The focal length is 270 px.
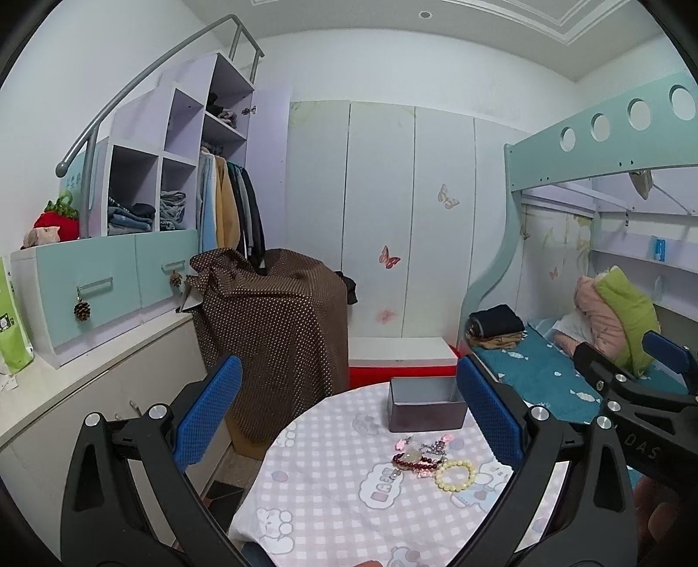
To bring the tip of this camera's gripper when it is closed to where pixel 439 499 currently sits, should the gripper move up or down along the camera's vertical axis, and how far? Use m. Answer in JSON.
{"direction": "down", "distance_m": 0.276}

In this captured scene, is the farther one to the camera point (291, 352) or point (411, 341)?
point (411, 341)

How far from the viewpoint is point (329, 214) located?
5.009 ft

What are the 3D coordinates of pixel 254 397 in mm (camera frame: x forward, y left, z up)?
(921, 368, -451)

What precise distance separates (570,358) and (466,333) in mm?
702

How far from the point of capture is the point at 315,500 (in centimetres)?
27.7

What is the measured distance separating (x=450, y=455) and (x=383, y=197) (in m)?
1.383

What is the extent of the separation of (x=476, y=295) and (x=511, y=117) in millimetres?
1278

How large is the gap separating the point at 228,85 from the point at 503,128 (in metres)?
1.755

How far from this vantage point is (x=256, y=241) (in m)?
1.350

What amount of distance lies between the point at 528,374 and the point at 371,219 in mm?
1206

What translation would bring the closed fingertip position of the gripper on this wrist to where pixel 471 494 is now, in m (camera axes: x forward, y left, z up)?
(0.137, -0.179, -0.278)

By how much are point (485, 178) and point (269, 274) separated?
4.587 ft

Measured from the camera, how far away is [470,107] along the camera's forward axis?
4.432 ft

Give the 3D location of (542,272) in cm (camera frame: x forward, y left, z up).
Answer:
(151.9, -135.1, 5.6)

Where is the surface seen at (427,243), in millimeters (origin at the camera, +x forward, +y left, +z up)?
(1540, -462, 221)

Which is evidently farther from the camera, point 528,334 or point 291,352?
point 528,334

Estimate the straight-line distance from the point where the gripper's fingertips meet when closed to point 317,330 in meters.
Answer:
0.734

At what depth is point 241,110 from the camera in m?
1.314

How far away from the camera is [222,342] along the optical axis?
891mm

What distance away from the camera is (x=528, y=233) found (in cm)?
147.9

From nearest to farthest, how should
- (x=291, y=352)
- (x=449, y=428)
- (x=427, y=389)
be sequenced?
(x=449, y=428) → (x=427, y=389) → (x=291, y=352)

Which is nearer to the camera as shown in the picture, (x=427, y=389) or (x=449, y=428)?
(x=449, y=428)

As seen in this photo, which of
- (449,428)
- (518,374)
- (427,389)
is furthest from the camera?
(518,374)

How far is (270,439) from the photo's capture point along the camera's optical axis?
0.938 meters

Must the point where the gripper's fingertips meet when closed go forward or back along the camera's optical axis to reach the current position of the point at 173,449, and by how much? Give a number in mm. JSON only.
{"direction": "back", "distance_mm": 76}

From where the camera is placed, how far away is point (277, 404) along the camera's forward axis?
35.06 inches
